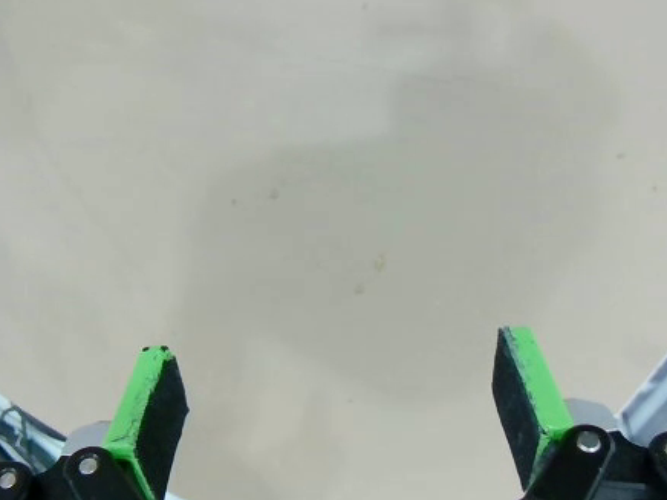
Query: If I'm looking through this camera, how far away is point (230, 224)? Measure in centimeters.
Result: 34.4 centimetres
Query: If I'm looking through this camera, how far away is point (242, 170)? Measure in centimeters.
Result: 33.1 centimetres
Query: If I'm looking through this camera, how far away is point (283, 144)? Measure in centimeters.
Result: 32.3 centimetres
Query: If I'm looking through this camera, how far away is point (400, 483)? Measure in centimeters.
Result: 41.6 centimetres
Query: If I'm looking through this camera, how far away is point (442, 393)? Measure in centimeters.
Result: 38.0 centimetres
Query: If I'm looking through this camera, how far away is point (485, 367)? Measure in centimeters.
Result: 37.0 centimetres
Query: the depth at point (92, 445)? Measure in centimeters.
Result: 9.8 centimetres
